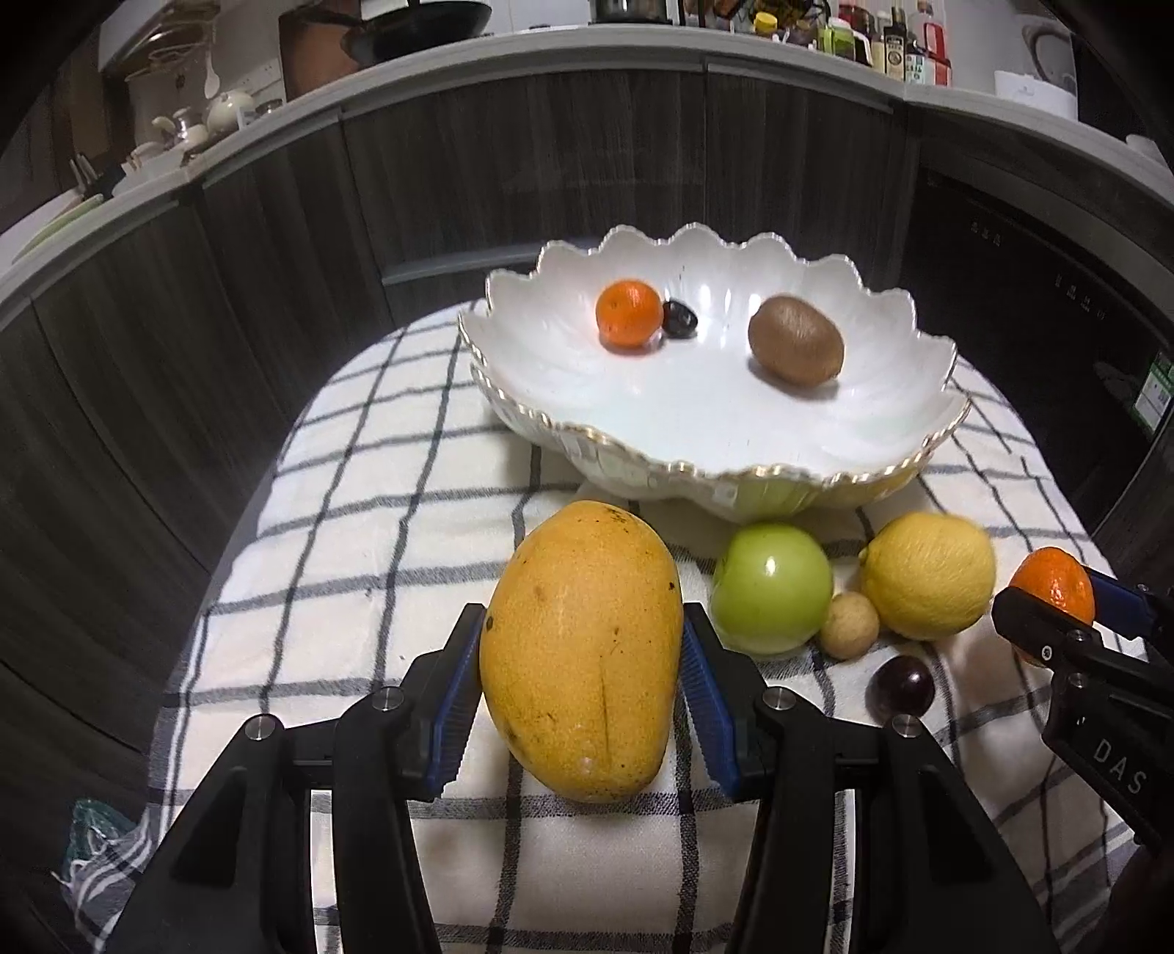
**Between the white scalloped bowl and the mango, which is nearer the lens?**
The mango.

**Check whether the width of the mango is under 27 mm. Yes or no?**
No.

